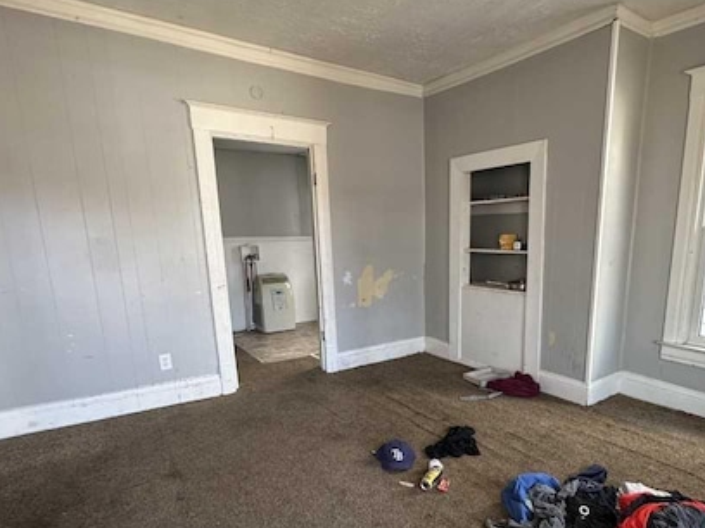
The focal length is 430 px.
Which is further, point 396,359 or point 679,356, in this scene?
point 396,359

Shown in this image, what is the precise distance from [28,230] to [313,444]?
2.24 m

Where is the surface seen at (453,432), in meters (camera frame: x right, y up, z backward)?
(0.64, -1.07, -2.51)

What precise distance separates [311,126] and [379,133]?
0.69 metres

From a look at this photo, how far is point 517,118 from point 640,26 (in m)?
0.96

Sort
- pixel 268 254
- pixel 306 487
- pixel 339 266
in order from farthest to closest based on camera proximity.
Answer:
pixel 268 254 > pixel 339 266 > pixel 306 487

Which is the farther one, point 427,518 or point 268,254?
point 268,254

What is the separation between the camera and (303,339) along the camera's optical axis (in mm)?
5467

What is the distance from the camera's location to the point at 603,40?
2.80 meters

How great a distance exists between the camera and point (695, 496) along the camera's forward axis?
1.73 metres

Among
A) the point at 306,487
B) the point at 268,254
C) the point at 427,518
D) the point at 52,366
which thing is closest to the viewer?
the point at 427,518

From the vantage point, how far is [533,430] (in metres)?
2.56

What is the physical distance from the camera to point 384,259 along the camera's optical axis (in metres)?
4.34

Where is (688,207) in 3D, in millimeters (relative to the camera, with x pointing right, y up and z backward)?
(2304, 385, -2673)

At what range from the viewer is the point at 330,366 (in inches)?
160

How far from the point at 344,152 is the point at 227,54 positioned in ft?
3.69

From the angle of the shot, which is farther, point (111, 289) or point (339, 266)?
point (339, 266)

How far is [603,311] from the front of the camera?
291cm

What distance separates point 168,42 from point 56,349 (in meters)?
2.24

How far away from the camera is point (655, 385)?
2812mm

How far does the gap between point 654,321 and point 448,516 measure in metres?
2.23

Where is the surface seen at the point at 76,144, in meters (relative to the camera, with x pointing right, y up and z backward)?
(-1.72, 0.73, -3.25)

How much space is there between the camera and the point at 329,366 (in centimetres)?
406
